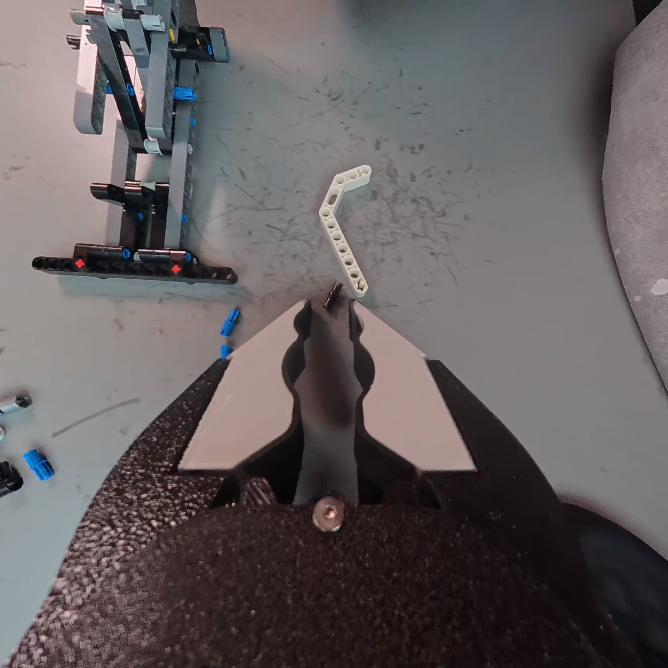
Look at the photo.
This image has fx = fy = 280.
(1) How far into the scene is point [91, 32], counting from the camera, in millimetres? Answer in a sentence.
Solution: The estimated depth of point [91, 32] from the camera is 133 mm.
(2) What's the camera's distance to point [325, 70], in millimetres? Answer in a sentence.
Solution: From the viewpoint of this photo, point [325, 70] is 185 mm away.
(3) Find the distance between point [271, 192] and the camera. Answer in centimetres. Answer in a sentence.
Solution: The range from the camera to point [271, 192] is 16.9 cm.
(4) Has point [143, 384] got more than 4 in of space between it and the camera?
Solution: Yep
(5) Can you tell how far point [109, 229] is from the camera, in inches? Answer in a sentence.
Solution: Point [109, 229] appears at a camera distance of 6.0 in.
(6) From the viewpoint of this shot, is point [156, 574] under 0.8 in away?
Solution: Nope
